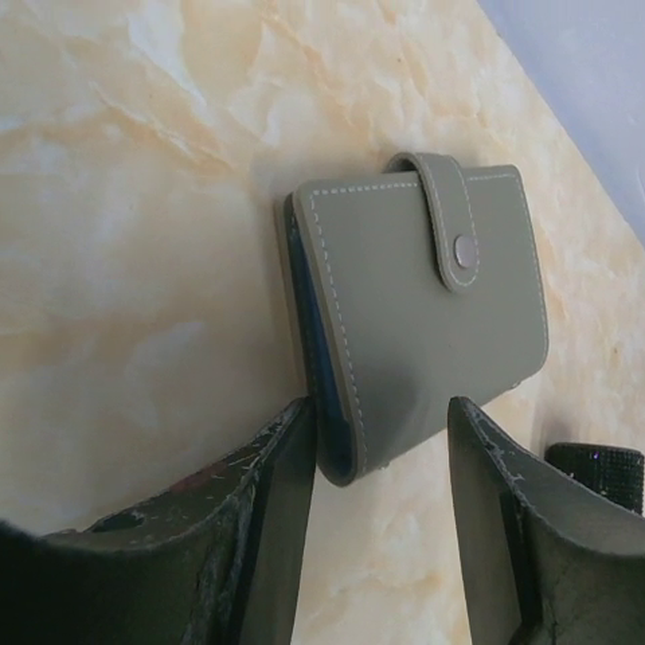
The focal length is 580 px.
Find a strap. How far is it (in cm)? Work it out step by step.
Location: (436, 167)
Endpoints: (414, 153), (478, 275)
Size in the image = √((478 − 414)² + (275 − 153)²) = 138 px
Physical size ≈ 4.2 cm
Distance from the camera = focal length × physical size / size in the image = 580 × 4.2 / 138 = 17.7 cm
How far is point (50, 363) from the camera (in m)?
0.11
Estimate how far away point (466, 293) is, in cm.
18.2
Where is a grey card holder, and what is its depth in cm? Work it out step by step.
Location: (413, 272)
Endpoints: (392, 159), (440, 427)
Size in the image = √((440 − 392)² + (427 − 159)²) = 272 px
Physical size ≈ 8.1 cm
Distance from the camera = focal length × physical size / size in the image = 580 × 8.1 / 272 = 17.3 cm
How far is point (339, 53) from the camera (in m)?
0.16
